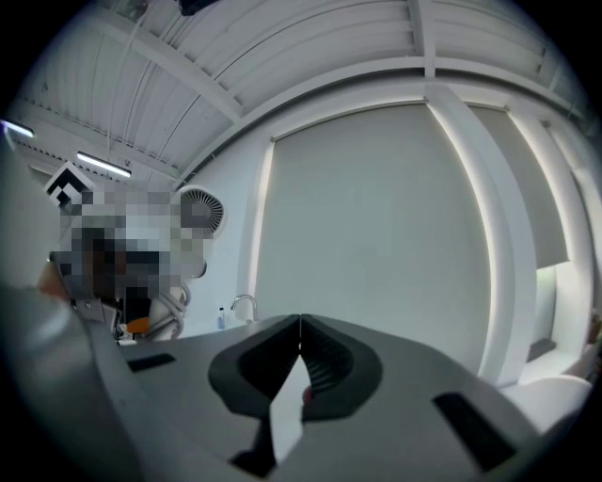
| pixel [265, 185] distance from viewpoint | 114.1cm |
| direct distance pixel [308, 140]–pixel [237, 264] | 113.4cm |
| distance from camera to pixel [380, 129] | 80.9cm |
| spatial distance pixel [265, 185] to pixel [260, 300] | 91.8cm |
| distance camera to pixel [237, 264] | 90.3cm |
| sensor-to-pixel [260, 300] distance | 95.1cm |
